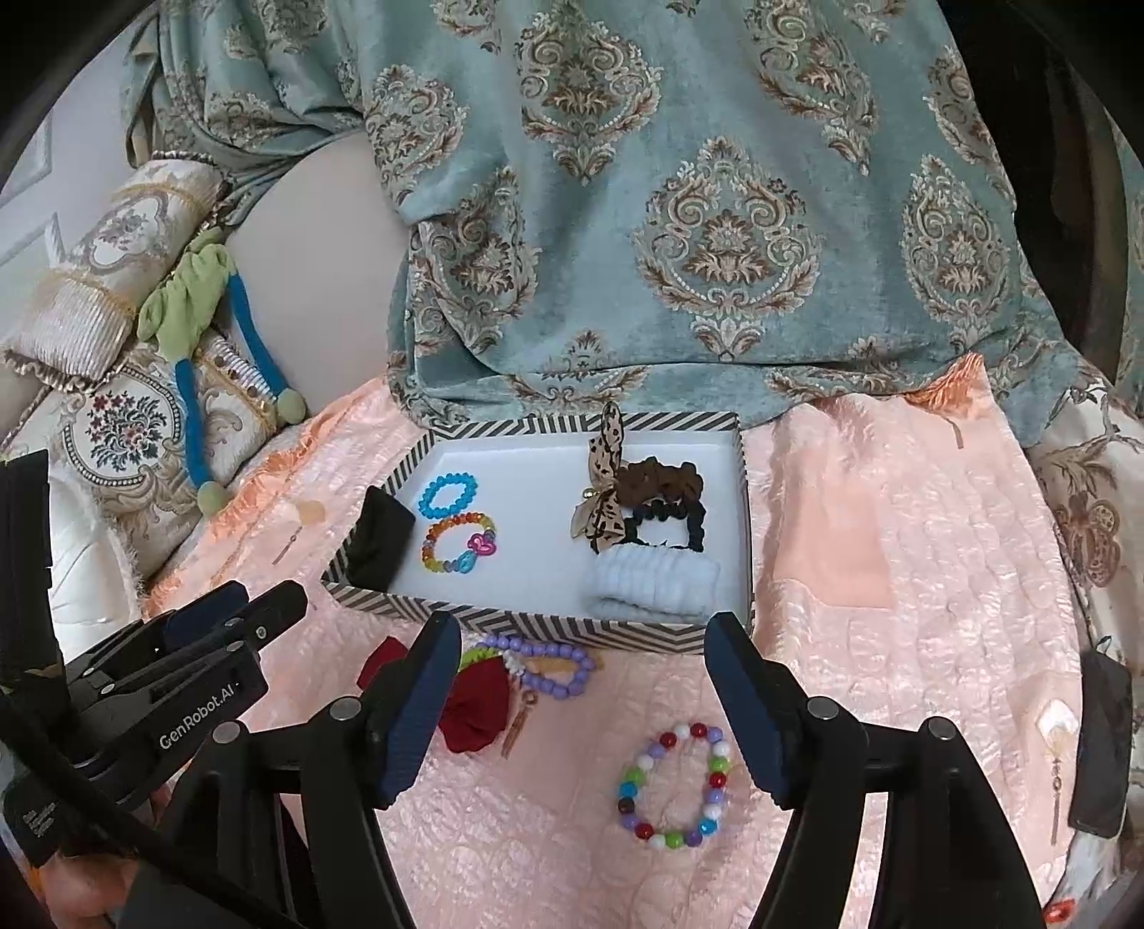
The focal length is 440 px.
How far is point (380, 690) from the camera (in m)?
0.079
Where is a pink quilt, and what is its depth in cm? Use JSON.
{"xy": [911, 588], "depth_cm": 24.4}
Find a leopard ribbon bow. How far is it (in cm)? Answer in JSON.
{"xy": [598, 517], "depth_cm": 33.6}
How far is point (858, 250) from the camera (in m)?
0.335
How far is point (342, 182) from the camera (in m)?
0.486
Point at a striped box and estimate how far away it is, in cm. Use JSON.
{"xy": [601, 633], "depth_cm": 25.6}
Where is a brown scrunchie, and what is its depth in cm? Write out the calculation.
Location: (641, 482)
Edges: (617, 485), (700, 475)
Size in the image = sqrt((700 - 617)^2 + (485 - 475)^2) = 84 px
Physical size: about 7.1 cm
Depth = focal length * physical size / size in the image = 440 * 7.1 / 84 = 37.2 cm
